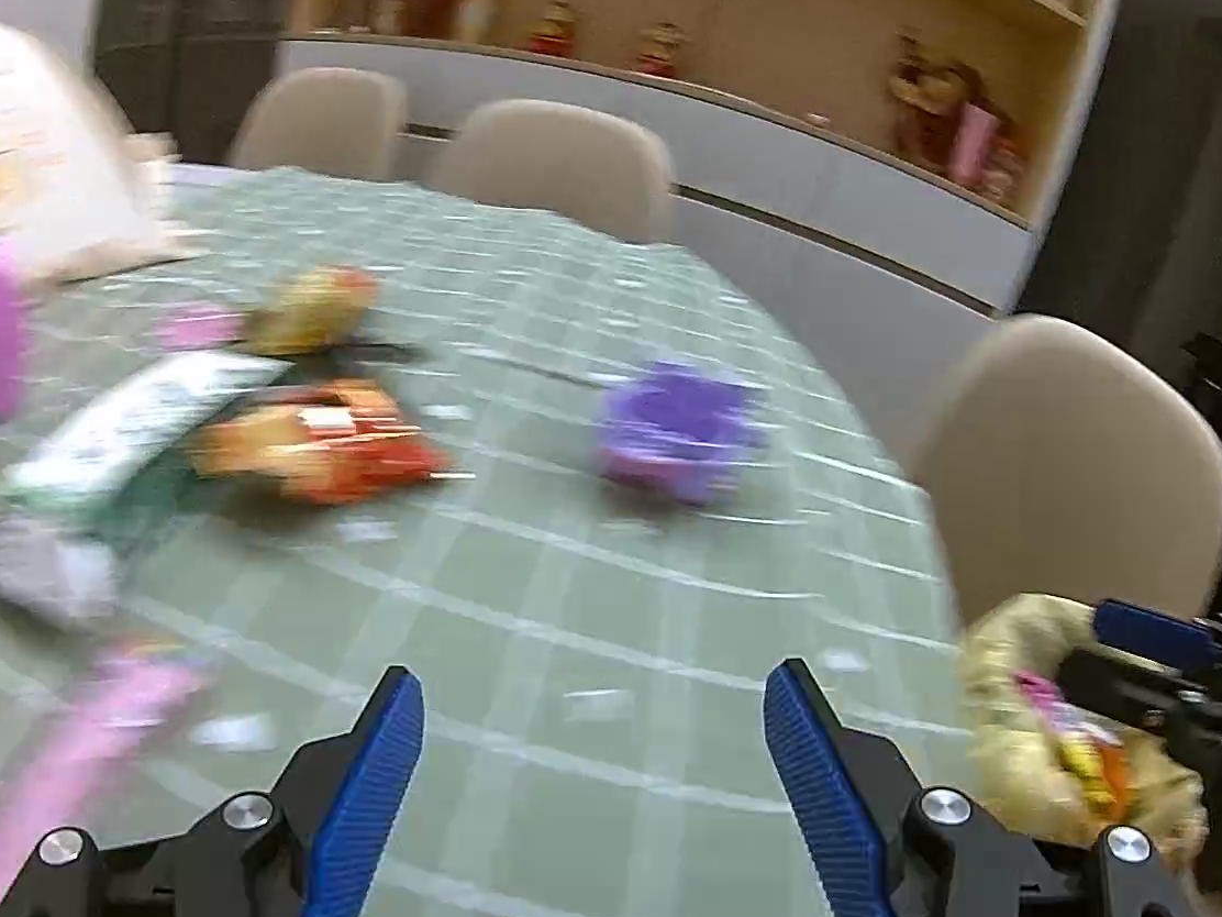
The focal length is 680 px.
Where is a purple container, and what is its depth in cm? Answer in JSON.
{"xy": [661, 445], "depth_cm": 28.5}
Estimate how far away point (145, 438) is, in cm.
20.5
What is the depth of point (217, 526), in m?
0.227
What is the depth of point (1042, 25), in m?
0.876
